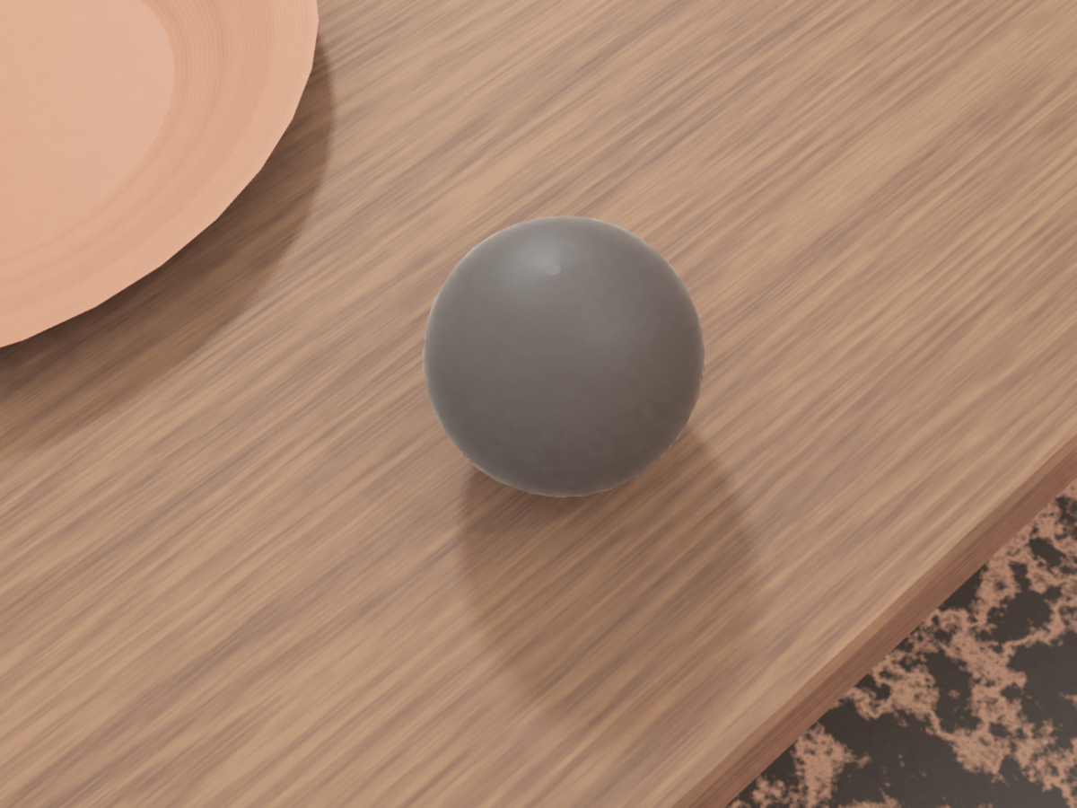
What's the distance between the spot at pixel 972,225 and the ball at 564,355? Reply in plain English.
The vector from the spot at pixel 972,225 to the ball at 564,355 has a length of 14.8 centimeters.
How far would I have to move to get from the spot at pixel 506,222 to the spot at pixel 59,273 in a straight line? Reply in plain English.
Measured point to point, the spot at pixel 506,222 and the spot at pixel 59,273 are 12.5 centimeters apart.
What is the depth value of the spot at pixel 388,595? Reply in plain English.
The scene depth at the spot at pixel 388,595 is 34.8 centimeters.
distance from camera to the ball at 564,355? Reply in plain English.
The ball at 564,355 appears at a camera distance of 30.8 centimeters.
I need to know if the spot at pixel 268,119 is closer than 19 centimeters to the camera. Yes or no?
no
